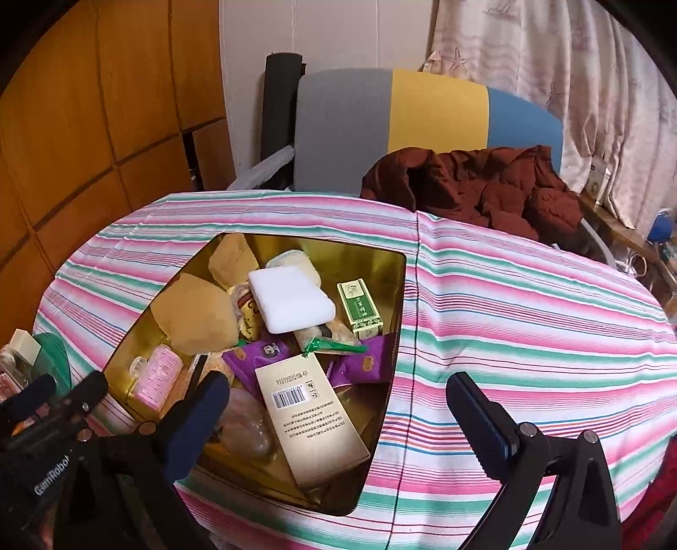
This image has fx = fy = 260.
Q1. Looking at this photo, what's the depth of point 418,83? [inches] A rough figure will do. Digits only.
A1. 27

Q2. What depth would a depth sensor at the camera report for point 243,117? [inches] A rough figure will do. Digits only.
A2. 43

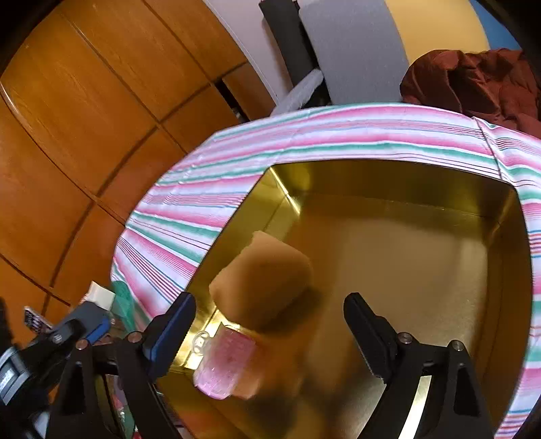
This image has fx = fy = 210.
Q3. Looking at this photo, what's the depth of point 403,117? [inches] A rough figure will do. Digits only.
A3. 10

Q4. What depth would a depth sensor at the camera report for point 293,212? [inches] A rough figure will do. Digits only.
A4. 10

